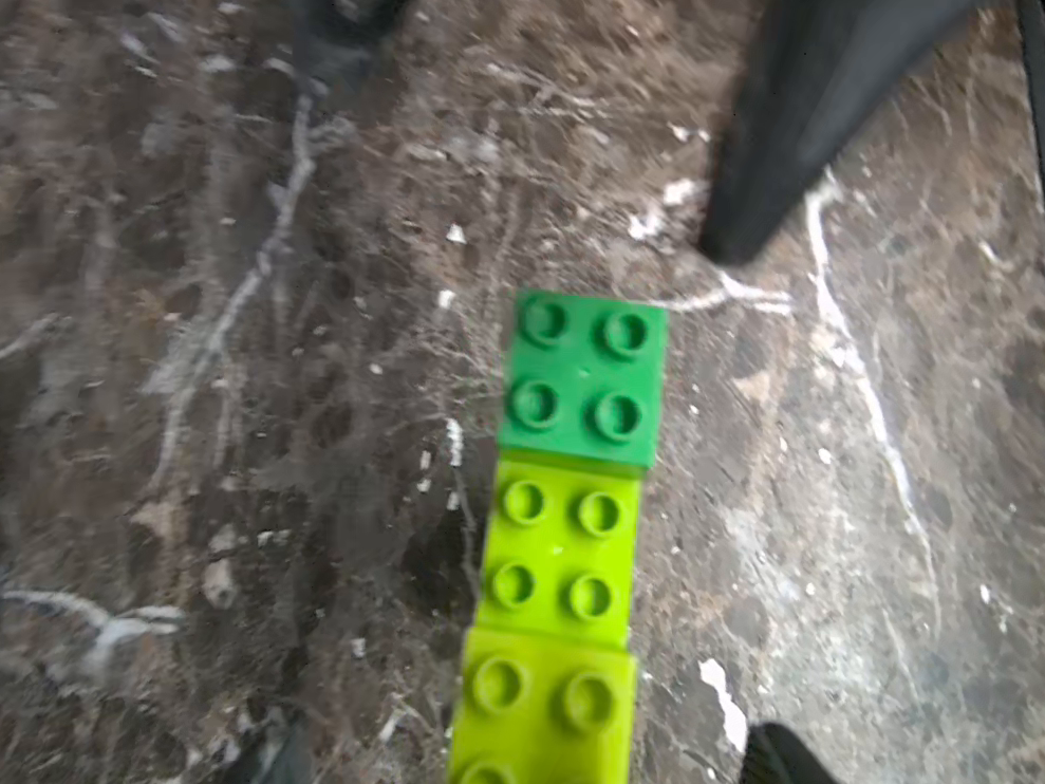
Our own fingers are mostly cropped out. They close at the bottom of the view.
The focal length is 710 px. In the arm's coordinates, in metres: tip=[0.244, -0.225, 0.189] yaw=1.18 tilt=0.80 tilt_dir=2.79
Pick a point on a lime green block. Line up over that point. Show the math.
Lime green block: at (545, 695)
Spot straight below the gripper: (519, 721)
Error right in the picture ≈ 0.005 m
Error up in the picture ≈ 0.004 m
Picture right, in the arm's axes = (cos(yaw), sin(yaw)) = (cos(1.18), sin(1.18)) = (0.381, 0.925)
Picture up, in the arm's axes = (-sin(yaw), cos(yaw)) = (-0.925, 0.381)
Move = error right * picture right + error up * picture up = 0.005 * (0.381, 0.925) + 0.004 * (-0.925, 0.381) = (-0.002, 0.006) m
Target = tip + move = (0.244, -0.225) + (-0.002, 0.006) = (0.242, -0.219) m
Distance to move = sqrt((-0.002)^2 + 0.006^2) = 0.006 m
Lined up already (within 0.02 m)? 0.006 < 0.02, so yes
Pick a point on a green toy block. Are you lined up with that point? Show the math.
Green toy block: at (588, 348)
Spot straight below the gripper: (519, 721)
Error right in the picture ≈ 0.015 m
Error up in the picture ≈ 0.063 m
Picture right, in the arm's axes = (cos(yaw), sin(yaw)) = (cos(1.18), sin(1.18)) = (0.381, 0.925)
Picture up, in the arm's axes = (-sin(yaw), cos(yaw)) = (-0.925, 0.381)
Move = error right * picture right + error up * picture up = 0.015 * (0.381, 0.925) + 0.063 * (-0.925, 0.381) = (-0.053, 0.038) m
Target = tip + move = (0.244, -0.225) + (-0.053, 0.038) = (0.191, -0.187) m
Distance to move = sqrt((-0.053)^2 + 0.038^2) = 0.065 m
Lined up (within 0.02 m)? 0.065 >= 0.02, so no
